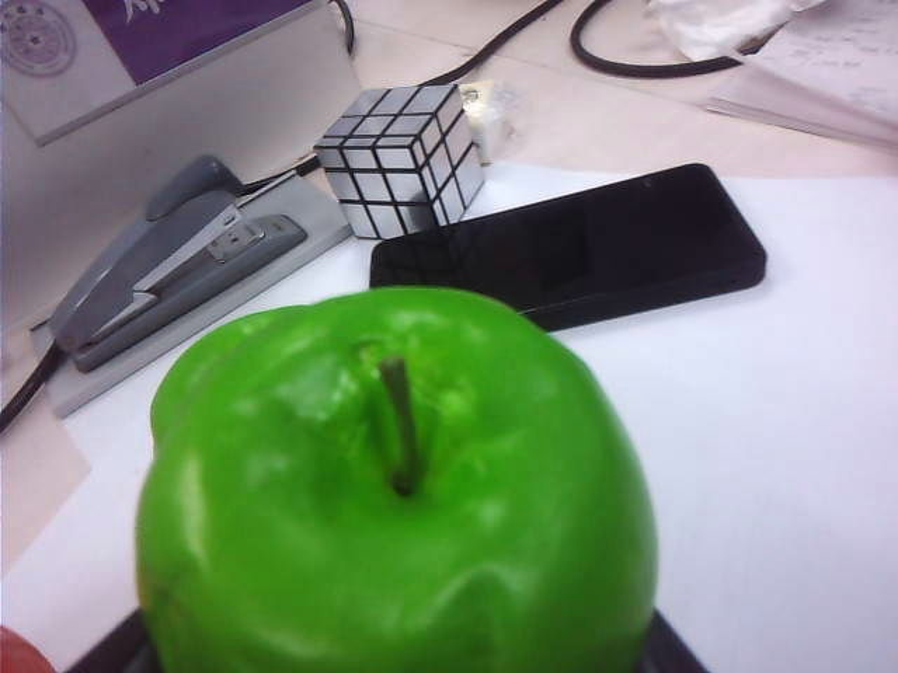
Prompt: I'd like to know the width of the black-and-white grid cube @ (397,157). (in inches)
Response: 3.0 in.

